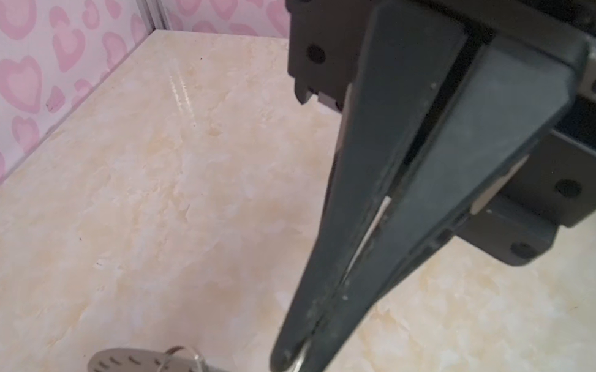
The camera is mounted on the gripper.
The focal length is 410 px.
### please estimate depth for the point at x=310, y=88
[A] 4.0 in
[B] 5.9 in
[B] 5.9 in

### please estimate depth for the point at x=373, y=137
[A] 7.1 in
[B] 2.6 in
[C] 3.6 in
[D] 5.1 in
[C] 3.6 in

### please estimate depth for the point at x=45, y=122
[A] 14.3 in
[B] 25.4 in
[B] 25.4 in

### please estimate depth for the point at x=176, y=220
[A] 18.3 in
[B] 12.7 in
[A] 18.3 in

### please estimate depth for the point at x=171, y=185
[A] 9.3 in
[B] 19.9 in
[B] 19.9 in

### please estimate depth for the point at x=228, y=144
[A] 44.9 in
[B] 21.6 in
[B] 21.6 in

